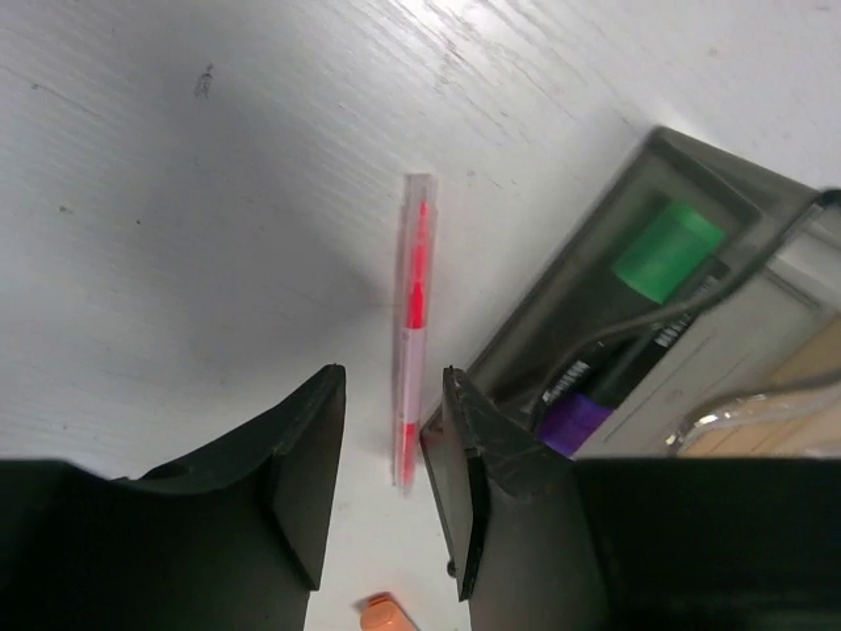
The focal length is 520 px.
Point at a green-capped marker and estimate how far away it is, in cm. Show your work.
Position in the image: (669, 249)
Opposite edges: (632, 288), (701, 216)
Size in pixels = sqrt((701 - 632)^2 + (288 - 216)^2) = 100 px
Actual size ≈ 3.3 cm
Distance = focal length * actual size / size in pixels = 520 * 3.3 / 100 = 17.2 cm
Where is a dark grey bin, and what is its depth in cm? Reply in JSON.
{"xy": [565, 276], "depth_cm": 19.2}
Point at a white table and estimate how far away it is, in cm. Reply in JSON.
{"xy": [199, 263], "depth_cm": 15.9}
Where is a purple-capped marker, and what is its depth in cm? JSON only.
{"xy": [574, 418], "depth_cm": 21.8}
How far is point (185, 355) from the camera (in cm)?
17.7
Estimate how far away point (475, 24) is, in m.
0.137
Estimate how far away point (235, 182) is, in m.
0.147
